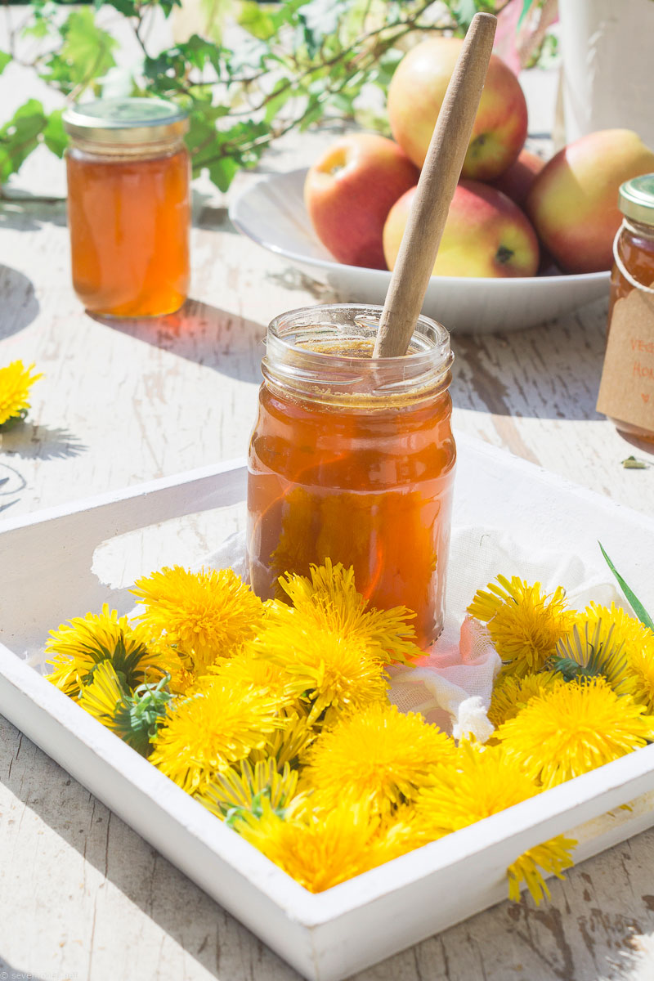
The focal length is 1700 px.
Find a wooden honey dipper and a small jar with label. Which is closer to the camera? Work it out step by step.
Wooden honey dipper: at (434, 190), depth ≈ 61.9 cm
Small jar with label: at (128, 206), depth ≈ 94.7 cm
Compare the depths: 61.9 < 94.7
Closer: wooden honey dipper
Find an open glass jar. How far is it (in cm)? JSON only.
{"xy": [353, 460], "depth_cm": 61.8}
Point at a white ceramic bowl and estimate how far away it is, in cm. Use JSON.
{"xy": [444, 293], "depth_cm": 91.5}
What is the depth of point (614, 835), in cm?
57.2
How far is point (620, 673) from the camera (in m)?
0.605
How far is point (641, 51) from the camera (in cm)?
102.0
